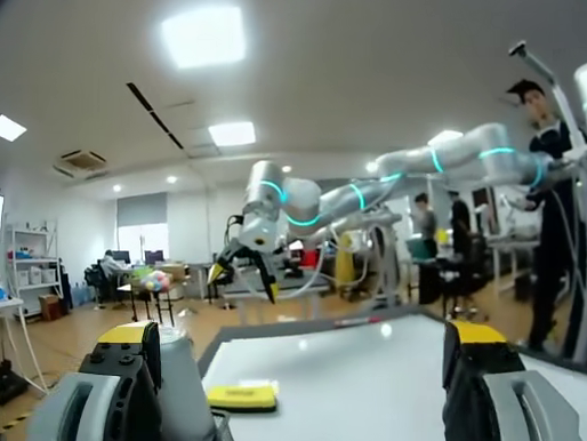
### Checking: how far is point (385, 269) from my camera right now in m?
2.21 metres

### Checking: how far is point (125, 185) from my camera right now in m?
4.08 metres

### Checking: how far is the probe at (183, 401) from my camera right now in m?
0.13 metres

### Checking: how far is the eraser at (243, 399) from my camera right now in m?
0.29 metres

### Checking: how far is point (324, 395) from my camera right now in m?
0.32 metres

